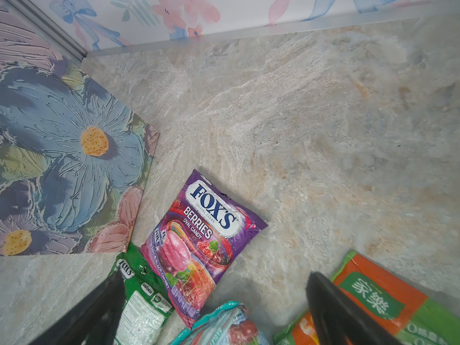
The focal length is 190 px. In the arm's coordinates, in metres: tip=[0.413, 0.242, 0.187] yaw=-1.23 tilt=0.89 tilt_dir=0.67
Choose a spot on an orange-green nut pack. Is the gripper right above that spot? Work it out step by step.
Orange-green nut pack: at (388, 298)
Going straight down, the gripper lands at: (266, 262)
Error right in the image: about 0.115 m
Error up in the image: about -0.028 m
Image right, in the arm's axes = (cos(yaw), sin(yaw)) = (cos(-1.23), sin(-1.23)) = (0.334, -0.942)
Image up, in the arm's axes = (-sin(yaw), cos(yaw)) = (0.942, 0.334)
Move = error right * image right + error up * image up = 0.115 * (0.334, -0.942) + (-0.028) * (0.942, 0.334) = (0.012, -0.118) m
New position = tip + move = (0.413, 0.242) + (0.012, -0.118) = (0.425, 0.124) m
Distance to move = sqrt(0.012^2 + (-0.118)^2) = 0.119 m
Lined up (within 0.02 m)? 0.119 >= 0.02, so no
